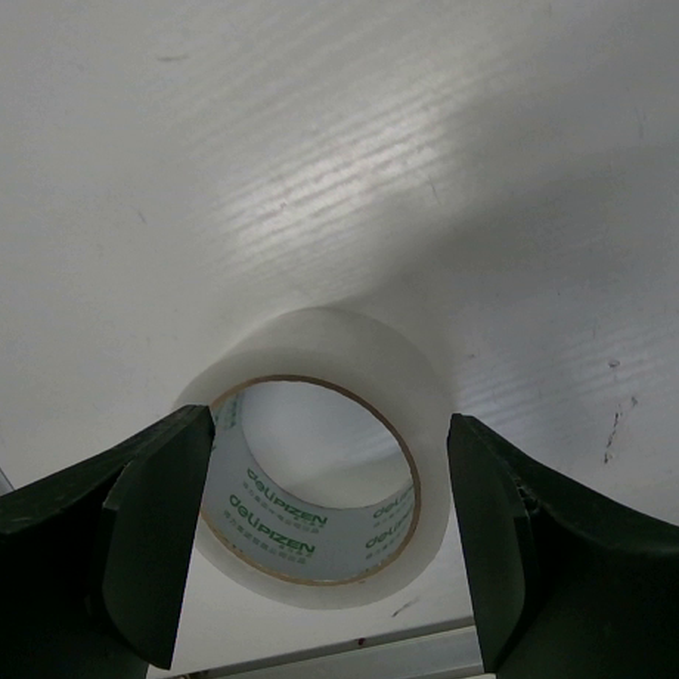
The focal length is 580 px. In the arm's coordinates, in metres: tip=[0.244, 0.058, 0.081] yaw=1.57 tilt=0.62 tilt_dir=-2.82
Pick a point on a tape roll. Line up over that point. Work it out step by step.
Tape roll: at (321, 554)
Where the gripper would land: (346, 391)
Error right in the image ≈ -0.014 m
Error up in the image ≈ -0.072 m
Image right, in the arm's axes = (cos(yaw), sin(yaw)) = (cos(1.57), sin(1.57)) = (0.001, 1.000)
Image up, in the arm's axes = (-sin(yaw), cos(yaw)) = (-1.000, 0.001)
Move = error right * image right + error up * image up = -0.014 * (0.001, 1.000) + (-0.072) * (-1.000, 0.001) = (0.072, -0.014) m
New position = tip + move = (0.244, 0.058) + (0.072, -0.014) = (0.316, 0.044) m
Distance to move = sqrt(0.072^2 + (-0.014)^2) = 0.073 m
Lined up before moving (within 0.02 m)? 0.073 >= 0.02, so no
